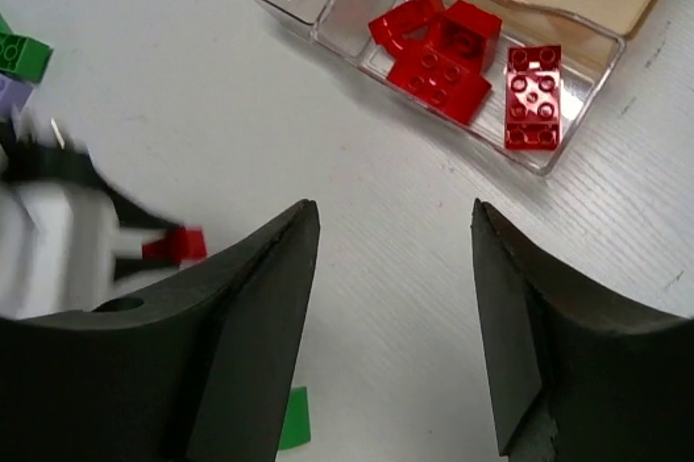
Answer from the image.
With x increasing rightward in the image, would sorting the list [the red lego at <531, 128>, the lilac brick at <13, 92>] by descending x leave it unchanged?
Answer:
Yes
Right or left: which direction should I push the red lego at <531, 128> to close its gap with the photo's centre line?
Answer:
Left
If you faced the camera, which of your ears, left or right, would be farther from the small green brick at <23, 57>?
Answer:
Left
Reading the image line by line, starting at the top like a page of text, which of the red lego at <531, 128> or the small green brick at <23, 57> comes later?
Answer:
The red lego
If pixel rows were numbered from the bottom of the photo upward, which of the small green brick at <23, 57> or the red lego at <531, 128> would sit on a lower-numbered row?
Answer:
The red lego
